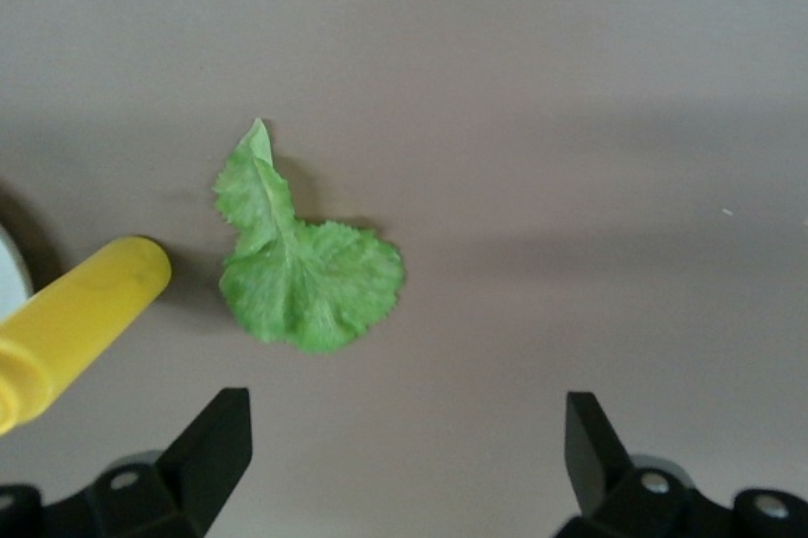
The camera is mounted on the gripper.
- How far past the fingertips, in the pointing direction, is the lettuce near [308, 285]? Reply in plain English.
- The remaining forward travel before the fingers are even with the lettuce is 0.212 m.
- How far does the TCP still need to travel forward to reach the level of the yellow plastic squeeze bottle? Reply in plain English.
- The forward offset of the yellow plastic squeeze bottle from the gripper's fingertips along the gripper's pointing direction is 0.104 m.
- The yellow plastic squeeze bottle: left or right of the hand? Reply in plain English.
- From the hand's current position, the yellow plastic squeeze bottle is to the left.
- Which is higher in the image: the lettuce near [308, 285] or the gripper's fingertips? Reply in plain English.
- In the image, the lettuce near [308, 285] appears higher than the gripper's fingertips.
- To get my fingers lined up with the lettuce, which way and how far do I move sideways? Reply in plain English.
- The off-center distance of the lettuce from the gripper centerline is 0.085 m left.
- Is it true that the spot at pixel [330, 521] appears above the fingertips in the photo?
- No.
